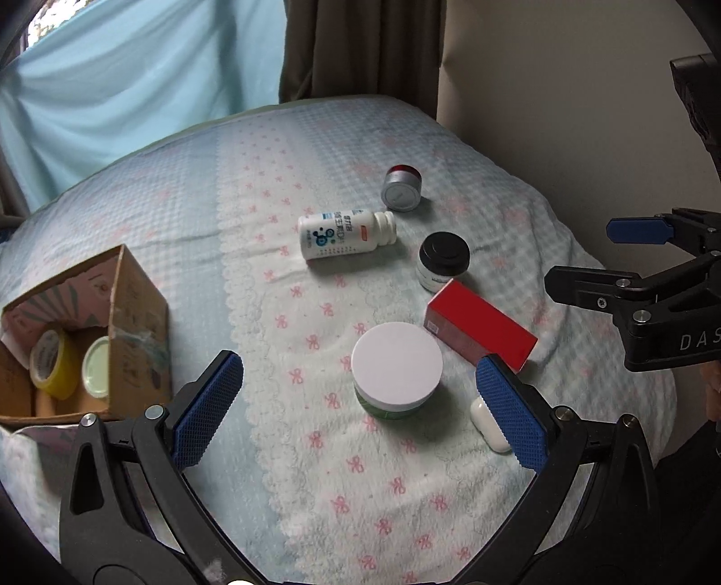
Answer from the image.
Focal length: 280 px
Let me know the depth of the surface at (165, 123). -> It's about 67.8 centimetres away.
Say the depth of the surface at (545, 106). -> It's roughly 43.8 centimetres from the lens.
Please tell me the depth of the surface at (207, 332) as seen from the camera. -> I'd estimate 25.4 centimetres.
